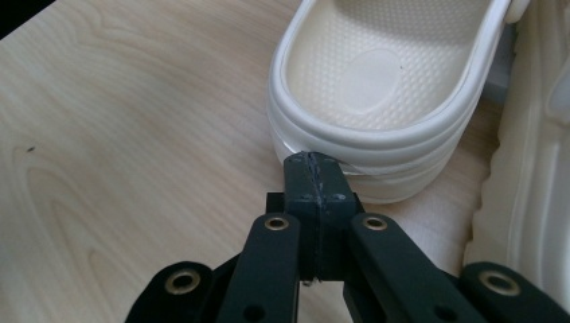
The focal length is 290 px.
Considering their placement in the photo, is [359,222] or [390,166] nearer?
[359,222]

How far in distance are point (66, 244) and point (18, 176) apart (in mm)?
74

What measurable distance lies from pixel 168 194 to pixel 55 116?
0.128 metres

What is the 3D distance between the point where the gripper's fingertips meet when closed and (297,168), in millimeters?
18

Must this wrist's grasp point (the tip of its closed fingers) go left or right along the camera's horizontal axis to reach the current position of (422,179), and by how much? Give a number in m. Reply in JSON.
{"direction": "right", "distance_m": 0.047}

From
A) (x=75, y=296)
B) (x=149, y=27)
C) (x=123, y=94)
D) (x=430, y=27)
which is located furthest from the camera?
(x=149, y=27)

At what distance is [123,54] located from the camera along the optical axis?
24.0cm

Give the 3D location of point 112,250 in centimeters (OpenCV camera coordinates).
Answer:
(-9.7, 5.0, 16.3)

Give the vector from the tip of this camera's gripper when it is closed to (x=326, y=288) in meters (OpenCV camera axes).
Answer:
(0.010, 0.052, 0.022)

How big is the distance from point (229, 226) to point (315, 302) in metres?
0.058

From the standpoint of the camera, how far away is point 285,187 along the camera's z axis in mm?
87

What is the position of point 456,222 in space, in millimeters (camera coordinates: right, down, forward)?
(82, 29, 138)

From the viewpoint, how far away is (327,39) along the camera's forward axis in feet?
0.491

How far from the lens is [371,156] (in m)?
0.094

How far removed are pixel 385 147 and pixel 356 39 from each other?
0.269 feet

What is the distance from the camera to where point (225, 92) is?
20.1cm

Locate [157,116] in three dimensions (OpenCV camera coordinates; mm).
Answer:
(-88, -31, 202)

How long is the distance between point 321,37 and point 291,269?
0.414ft

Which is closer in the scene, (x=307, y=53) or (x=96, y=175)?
(x=307, y=53)

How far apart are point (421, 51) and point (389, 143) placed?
6.6cm

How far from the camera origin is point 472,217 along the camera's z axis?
0.138m

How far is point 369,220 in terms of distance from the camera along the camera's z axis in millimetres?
74

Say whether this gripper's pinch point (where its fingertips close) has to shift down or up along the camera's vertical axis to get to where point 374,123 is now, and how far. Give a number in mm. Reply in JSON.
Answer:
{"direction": "up", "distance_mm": 22}

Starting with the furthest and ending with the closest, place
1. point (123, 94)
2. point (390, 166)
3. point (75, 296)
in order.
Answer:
point (123, 94) > point (75, 296) > point (390, 166)

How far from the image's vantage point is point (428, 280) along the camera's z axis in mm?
53

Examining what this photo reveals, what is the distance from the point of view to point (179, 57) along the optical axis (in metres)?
0.226

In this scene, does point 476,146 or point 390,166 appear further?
point 476,146
